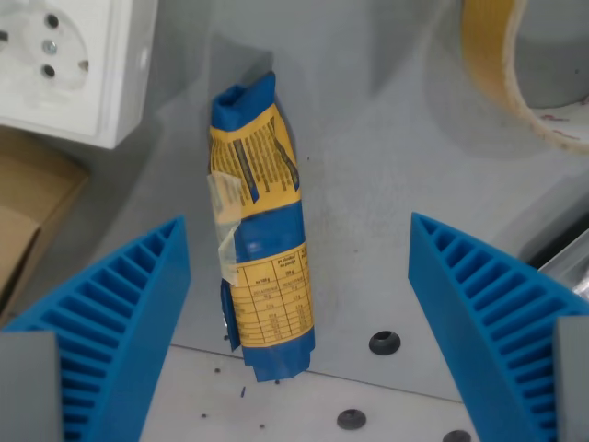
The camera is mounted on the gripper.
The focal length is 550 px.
range to the point at (106,203)	274 mm
the point at (58,231) depth	278 mm
farthest of the point at (45,63) and the point at (485,191)	the point at (485,191)
lens-to-point at (231,125) distance	222 mm
straight-line distance the point at (67,32) to the point at (485,191)	199 mm
